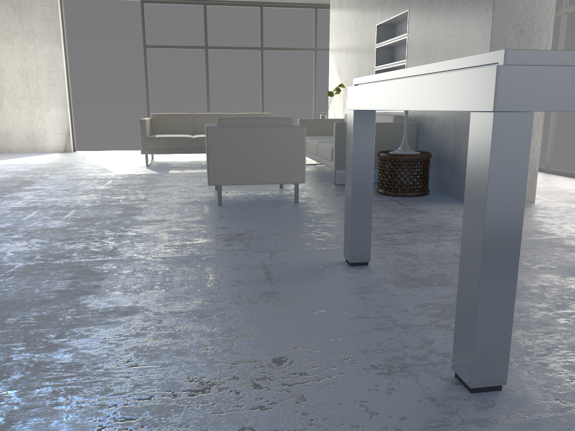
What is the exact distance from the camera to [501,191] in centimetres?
118

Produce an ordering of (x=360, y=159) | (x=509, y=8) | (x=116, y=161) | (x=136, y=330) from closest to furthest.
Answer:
(x=136, y=330), (x=360, y=159), (x=509, y=8), (x=116, y=161)

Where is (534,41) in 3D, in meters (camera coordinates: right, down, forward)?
(1.79, -1.26, 3.60)

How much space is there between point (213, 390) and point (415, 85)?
107cm

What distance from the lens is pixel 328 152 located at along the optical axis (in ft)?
15.8

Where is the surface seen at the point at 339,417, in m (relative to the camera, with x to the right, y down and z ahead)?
(0.12, 0.48, 1.19)

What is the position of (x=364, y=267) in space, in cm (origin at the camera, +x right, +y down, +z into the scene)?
(36, 24, 232)

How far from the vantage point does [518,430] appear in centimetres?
114

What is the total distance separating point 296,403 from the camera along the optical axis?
4.10 ft

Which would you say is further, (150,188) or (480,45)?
(150,188)

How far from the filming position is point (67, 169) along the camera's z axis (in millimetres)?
6068

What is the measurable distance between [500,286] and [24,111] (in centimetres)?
863

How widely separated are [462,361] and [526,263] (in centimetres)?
127

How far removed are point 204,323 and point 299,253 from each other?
914mm

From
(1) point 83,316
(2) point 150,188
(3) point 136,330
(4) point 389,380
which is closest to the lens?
(4) point 389,380

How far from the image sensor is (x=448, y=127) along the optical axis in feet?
13.8

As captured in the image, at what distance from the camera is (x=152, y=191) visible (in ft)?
14.6

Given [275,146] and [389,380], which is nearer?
[389,380]

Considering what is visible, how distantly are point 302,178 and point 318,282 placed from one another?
181 cm

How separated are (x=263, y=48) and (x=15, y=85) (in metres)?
4.11

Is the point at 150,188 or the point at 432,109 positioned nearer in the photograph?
the point at 432,109

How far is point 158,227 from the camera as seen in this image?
3.11 meters

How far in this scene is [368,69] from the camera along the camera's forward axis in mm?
6139
